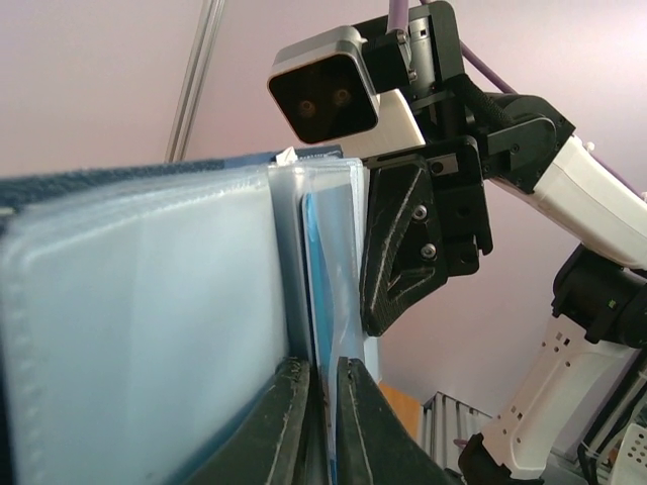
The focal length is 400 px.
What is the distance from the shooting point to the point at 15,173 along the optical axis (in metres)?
0.572

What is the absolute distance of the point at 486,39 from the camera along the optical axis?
66.7 cm

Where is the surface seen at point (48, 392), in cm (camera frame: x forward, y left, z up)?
(4.6, 3.2, -1.8)

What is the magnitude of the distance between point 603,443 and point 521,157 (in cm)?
73.9

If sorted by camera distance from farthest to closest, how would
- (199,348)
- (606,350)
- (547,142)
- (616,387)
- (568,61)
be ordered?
(616,387) → (568,61) → (606,350) → (547,142) → (199,348)

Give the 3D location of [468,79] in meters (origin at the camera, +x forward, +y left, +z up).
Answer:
(0.255, -0.096, 0.104)

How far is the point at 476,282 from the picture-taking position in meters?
0.764

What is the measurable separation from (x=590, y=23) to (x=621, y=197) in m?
0.462

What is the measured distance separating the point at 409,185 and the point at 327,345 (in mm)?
98

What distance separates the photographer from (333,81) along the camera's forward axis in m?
0.170

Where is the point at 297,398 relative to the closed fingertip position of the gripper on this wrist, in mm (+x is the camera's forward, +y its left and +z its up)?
(-24, 5, 5)

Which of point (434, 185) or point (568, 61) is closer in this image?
point (434, 185)

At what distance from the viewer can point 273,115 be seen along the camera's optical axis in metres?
0.803

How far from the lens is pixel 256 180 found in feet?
0.280

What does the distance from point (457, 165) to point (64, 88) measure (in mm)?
626

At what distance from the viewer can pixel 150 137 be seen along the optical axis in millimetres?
798

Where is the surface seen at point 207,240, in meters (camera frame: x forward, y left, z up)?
(0.070, 0.020, 0.000)

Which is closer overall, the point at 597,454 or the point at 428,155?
the point at 428,155

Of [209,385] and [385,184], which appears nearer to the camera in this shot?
[209,385]

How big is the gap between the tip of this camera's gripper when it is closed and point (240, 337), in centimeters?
2.9

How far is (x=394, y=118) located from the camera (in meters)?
0.190

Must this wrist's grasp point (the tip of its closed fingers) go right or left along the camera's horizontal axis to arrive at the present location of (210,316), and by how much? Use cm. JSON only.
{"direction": "left", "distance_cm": 2.0}

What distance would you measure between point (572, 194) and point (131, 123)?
72.0 centimetres

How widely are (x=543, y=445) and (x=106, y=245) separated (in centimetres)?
53.8

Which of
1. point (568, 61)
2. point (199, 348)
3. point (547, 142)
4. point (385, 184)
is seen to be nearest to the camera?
point (199, 348)

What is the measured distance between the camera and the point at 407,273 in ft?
0.640

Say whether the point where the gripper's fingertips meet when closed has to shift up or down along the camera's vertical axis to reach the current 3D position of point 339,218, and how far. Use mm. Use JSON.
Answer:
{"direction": "up", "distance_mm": 40}
